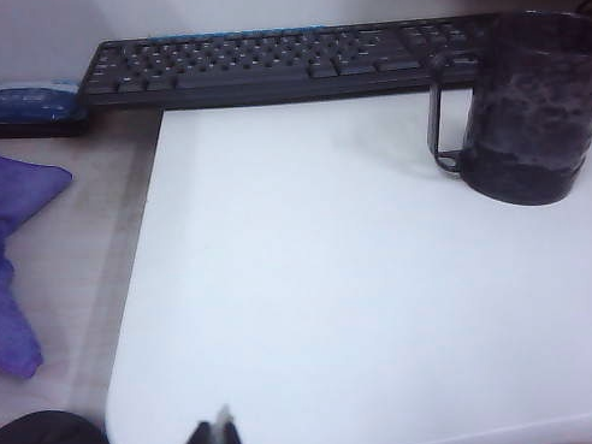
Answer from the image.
dist the surface at (585, 270) to the surface at (300, 324)? Give it in m.
About 0.160 m
So how far away from us is the surface at (585, 270) in this picture? Give it in m.
About 0.305 m
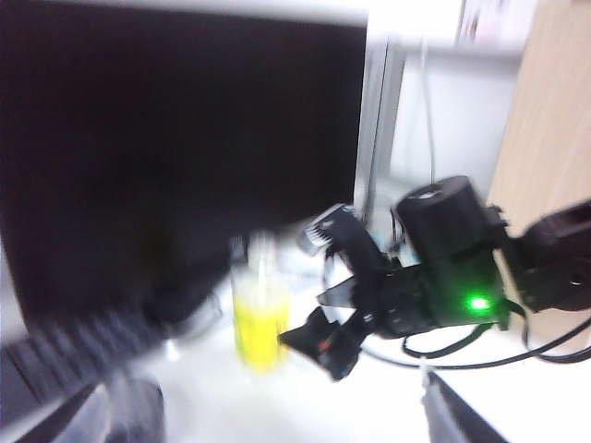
dist the surface at (575, 198) to the surface at (92, 25)? Give it in m.
About 0.636 m
So how far away from us is the surface at (301, 60) in this picture? Give it in m.
About 0.567 m
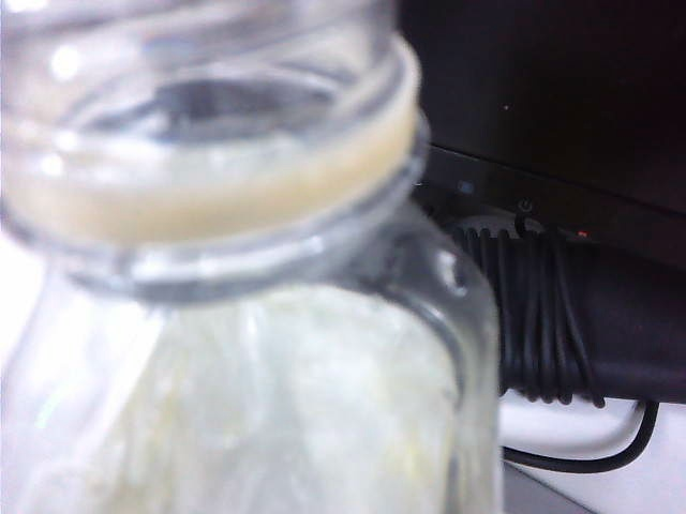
dist the surface at (526, 60) to the surface at (480, 23)? Give it in m.
About 0.015 m
So how far away from us is the surface at (480, 23) in this picture? Give it in m.
About 0.119 m
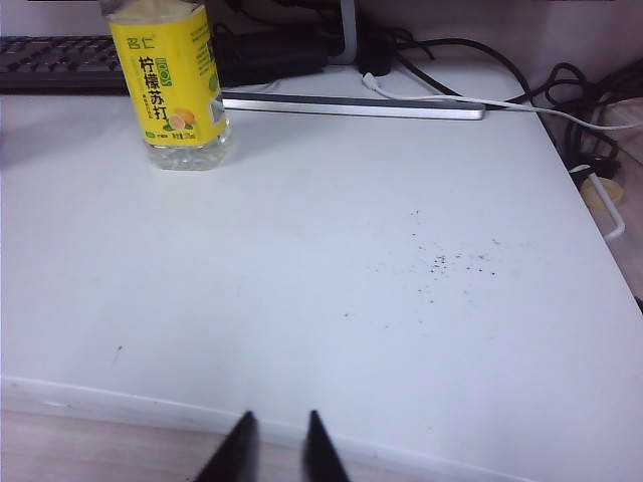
dist the surface at (261, 214) to the surface at (184, 233)? Give it in m.
About 0.050 m
So how far away from us is the surface at (328, 202) in this picture? Give it in m.
About 0.309 m
